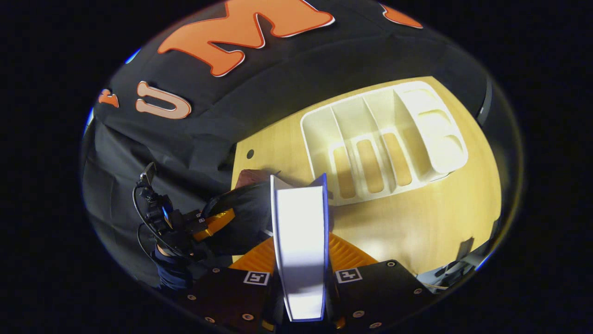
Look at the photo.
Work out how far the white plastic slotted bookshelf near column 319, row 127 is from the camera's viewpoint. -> 15.0 inches.
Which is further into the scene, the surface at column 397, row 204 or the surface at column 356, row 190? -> The surface at column 356, row 190.
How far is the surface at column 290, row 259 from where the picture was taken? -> 3.6 inches.
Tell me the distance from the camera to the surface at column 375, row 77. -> 15.3 inches.
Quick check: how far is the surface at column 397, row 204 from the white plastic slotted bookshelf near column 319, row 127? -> 12.1 inches.
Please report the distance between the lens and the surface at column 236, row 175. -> 29.3 inches.
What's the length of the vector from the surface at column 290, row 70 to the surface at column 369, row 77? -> 11.3 inches.
